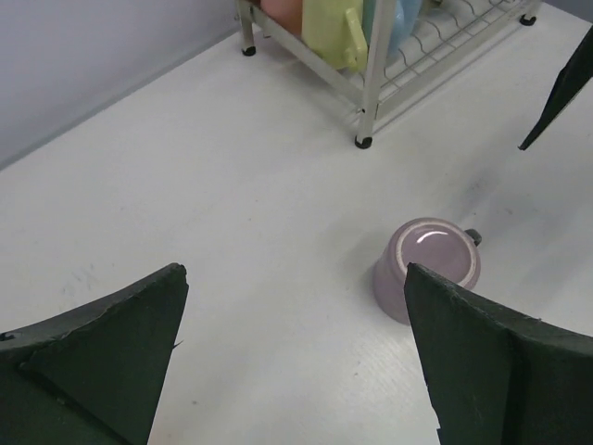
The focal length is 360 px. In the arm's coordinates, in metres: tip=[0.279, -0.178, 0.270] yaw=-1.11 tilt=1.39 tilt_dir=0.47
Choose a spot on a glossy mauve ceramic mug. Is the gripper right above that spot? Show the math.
Glossy mauve ceramic mug: at (433, 243)
Spot straight below the gripper: (309, 366)
Offset right in the picture ~ 0.116 m
Offset up in the picture ~ 0.096 m
Picture right, in the arm's axes = (cos(yaw), sin(yaw)) = (cos(-1.11), sin(-1.11)) = (0.445, -0.896)
Picture up, in the arm's axes = (-sin(yaw), cos(yaw)) = (0.896, 0.445)
Move = offset right * picture right + offset up * picture up = 0.116 * (0.445, -0.896) + 0.096 * (0.896, 0.445) = (0.138, -0.061) m
Goal = tip + move = (0.279, -0.178) + (0.138, -0.061) = (0.417, -0.239) m
Length of the move = sqrt(0.138**2 + (-0.061)**2) = 0.151 m
Lined up (within 0.02 m)? 0.151 >= 0.02, so no
